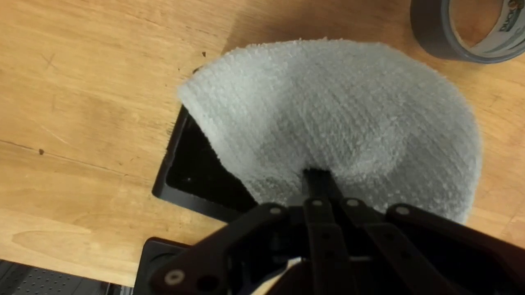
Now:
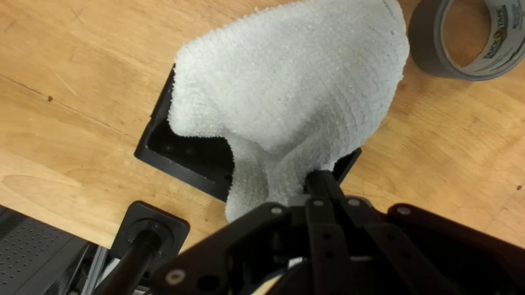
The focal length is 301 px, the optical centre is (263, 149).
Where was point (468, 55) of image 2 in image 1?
[480, 29]
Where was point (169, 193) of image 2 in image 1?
[182, 225]
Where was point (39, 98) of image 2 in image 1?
[30, 153]
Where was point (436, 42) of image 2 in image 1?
[445, 28]
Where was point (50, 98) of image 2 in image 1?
[41, 151]
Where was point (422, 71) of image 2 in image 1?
[431, 55]
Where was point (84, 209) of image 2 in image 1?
[100, 253]
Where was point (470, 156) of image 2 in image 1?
[494, 137]
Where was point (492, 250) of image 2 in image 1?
on the gripper
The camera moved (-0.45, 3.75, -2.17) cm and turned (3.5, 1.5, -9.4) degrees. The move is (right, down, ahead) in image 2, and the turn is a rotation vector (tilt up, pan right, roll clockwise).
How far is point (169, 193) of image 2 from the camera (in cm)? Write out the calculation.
In image 1: (182, 225)
Lens distortion: small
With the camera's turn undone = (182, 225) rotated by (-3.5, -1.5, 9.4) degrees = (159, 230)
Parallax in y = 230 - 193 = 37 px
Pixels from centre = 230 - 149 = 81 px
Depth = (focal length * move down - pixels from centre * move ahead) / parallax = (301 * 3.75 - 81 * (-2.17)) / 37 = (1128.75 - (-175.77)) / 37 = 1304.52 / 37 = 35.3 cm
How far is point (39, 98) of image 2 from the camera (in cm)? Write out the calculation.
In image 1: (30, 153)
Lens distortion: small
With the camera's turn undone = (30, 153) rotated by (-3.5, -1.5, 9.4) degrees = (18, 132)
Parallax in y = 132 - 98 = 34 px
Pixels from centre = 132 - 149 = -17 px
Depth = (focal length * move down - pixels from centre * move ahead) / parallax = (301 * 3.75 - (-17) * (-2.17)) / 34 = (1128.75 - 36.89) / 34 = 1091.86 / 34 = 32.1 cm
